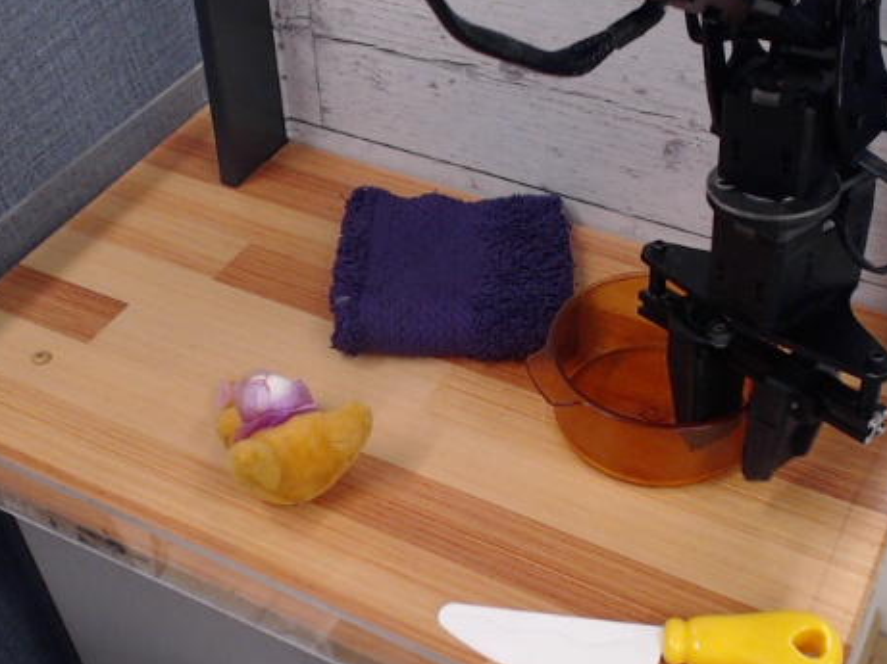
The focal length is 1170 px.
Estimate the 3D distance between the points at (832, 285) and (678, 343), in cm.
5.5
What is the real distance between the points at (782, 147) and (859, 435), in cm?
9.7
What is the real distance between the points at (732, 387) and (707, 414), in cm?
1.4
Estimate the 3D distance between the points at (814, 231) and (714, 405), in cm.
8.7
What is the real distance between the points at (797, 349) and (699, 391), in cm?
5.4
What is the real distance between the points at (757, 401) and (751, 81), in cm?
10.7
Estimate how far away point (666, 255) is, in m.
0.417
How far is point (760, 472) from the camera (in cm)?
40.7
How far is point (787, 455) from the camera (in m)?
0.416
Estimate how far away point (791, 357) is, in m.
0.383
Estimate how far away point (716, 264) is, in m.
0.382
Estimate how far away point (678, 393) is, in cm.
42.5
